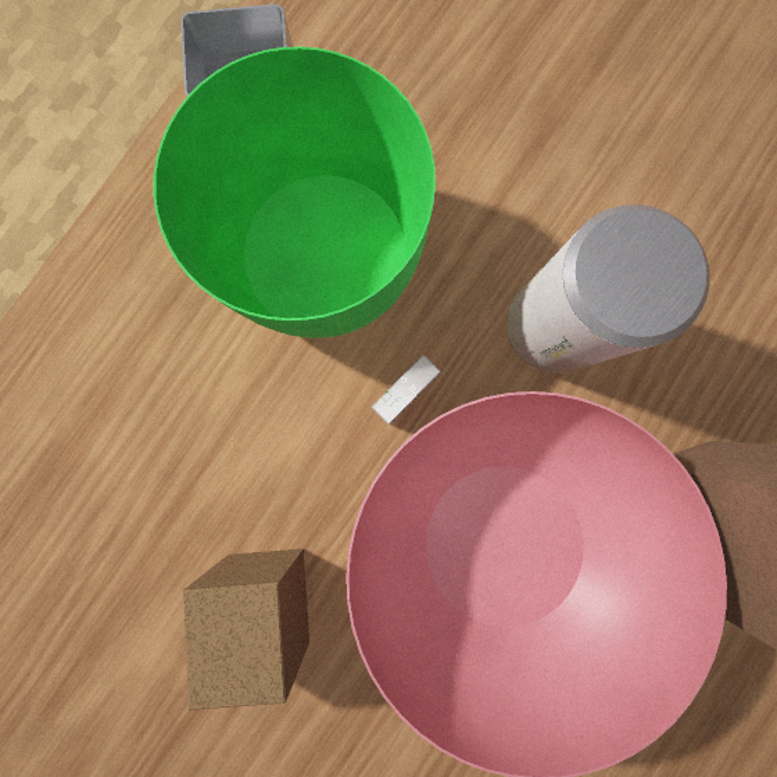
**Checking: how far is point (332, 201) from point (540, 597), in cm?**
approx. 30.4 cm

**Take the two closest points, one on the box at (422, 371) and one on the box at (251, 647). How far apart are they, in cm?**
approx. 10.2 cm

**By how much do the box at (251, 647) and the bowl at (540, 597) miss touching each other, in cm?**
approx. 3.6 cm

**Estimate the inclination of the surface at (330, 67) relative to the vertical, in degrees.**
approx. 0 deg

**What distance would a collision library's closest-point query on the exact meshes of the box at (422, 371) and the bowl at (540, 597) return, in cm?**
approx. 1.4 cm

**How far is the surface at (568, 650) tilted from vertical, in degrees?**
approx. 47 deg

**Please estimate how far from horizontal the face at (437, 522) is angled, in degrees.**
approx. 1 deg

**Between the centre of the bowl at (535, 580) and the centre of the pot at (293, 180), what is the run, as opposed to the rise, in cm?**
approx. 23.4 cm

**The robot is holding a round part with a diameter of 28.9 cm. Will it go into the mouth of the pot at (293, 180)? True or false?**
false

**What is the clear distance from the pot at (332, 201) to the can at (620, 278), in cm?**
approx. 6.5 cm

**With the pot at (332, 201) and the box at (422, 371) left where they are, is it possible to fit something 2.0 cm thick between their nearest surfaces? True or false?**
true

